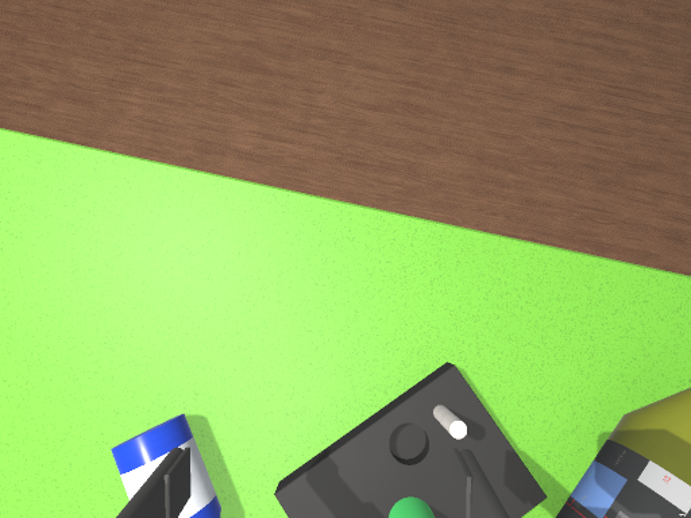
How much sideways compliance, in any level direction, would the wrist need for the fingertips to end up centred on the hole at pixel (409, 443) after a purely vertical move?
around 50 millimeters
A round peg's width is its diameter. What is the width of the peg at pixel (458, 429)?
around 9 millimeters
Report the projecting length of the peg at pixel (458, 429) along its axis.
around 41 millimeters
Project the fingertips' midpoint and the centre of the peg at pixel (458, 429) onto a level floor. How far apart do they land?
around 67 millimeters
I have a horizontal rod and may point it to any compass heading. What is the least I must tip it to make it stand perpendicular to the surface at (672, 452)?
around 45°
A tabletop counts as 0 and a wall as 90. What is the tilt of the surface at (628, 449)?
around 76°
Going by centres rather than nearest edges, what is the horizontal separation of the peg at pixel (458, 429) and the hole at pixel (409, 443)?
around 26 millimeters
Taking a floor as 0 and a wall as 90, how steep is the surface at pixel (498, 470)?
around 0°
